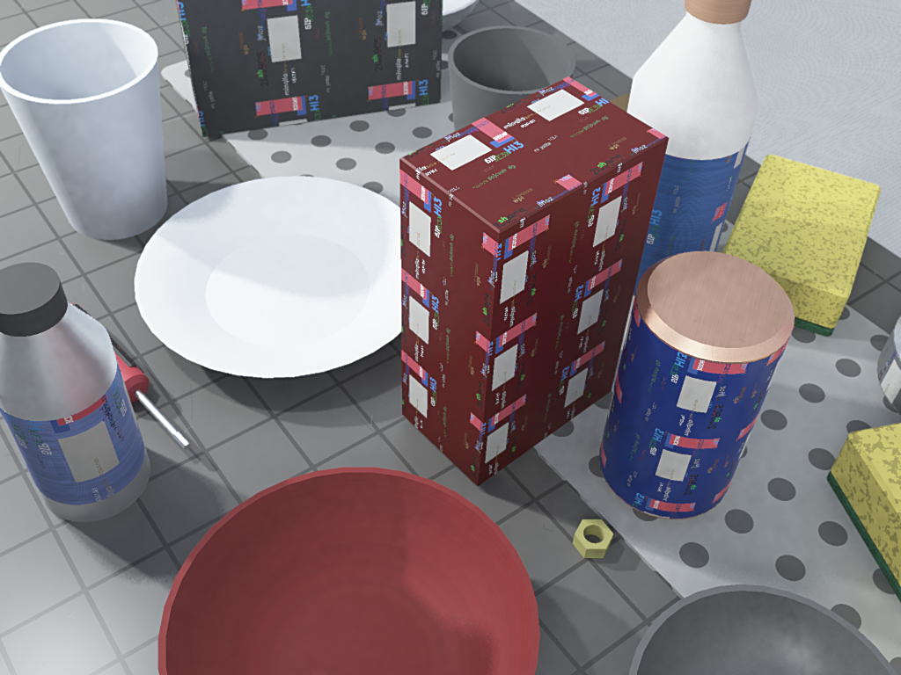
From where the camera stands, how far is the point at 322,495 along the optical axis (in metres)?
0.452

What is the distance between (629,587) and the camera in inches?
18.10

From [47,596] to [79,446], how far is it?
0.240 feet

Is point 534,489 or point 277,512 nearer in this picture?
point 277,512

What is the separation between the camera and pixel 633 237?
0.449 meters

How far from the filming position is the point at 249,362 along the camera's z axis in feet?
1.721

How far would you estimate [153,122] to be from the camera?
0.575 metres

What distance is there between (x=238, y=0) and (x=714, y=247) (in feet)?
1.084

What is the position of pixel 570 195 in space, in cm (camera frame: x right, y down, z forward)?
(4.7, -5.6, 39.0)

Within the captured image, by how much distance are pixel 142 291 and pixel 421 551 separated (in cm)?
22.4

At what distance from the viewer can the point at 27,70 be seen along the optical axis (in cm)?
57.8

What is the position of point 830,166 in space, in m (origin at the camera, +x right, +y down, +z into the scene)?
(0.849, -0.383, 2.216)

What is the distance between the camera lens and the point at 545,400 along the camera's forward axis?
1.595 feet

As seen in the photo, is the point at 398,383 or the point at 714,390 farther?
the point at 398,383

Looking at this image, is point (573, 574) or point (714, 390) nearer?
point (714, 390)

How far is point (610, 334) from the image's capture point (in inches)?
19.40

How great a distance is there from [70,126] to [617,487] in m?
0.349
